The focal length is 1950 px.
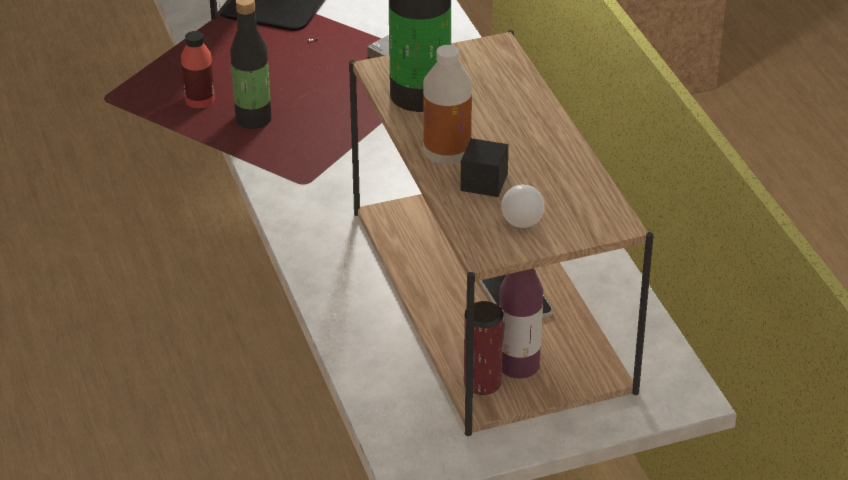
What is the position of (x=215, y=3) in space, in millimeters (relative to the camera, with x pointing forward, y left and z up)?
(3269, 349, 396)

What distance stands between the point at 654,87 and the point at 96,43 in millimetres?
1985

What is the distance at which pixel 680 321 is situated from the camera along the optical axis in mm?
3325

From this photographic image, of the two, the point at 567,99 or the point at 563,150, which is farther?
the point at 567,99

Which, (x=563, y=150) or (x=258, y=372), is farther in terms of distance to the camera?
(x=258, y=372)

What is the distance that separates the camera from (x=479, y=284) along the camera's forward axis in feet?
9.536

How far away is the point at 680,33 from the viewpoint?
4.491 m

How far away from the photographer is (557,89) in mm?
3670

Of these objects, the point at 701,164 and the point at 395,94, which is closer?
the point at 395,94

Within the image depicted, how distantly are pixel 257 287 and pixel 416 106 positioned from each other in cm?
137.3

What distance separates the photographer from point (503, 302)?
2.677 meters

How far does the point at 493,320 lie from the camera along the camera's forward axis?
264.1 cm

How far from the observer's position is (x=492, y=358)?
2677 mm

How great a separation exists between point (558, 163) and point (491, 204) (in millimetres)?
131

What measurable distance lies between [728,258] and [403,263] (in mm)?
527

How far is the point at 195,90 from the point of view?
326.1 centimetres

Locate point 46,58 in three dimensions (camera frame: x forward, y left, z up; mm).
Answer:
(4743, 917, 441)
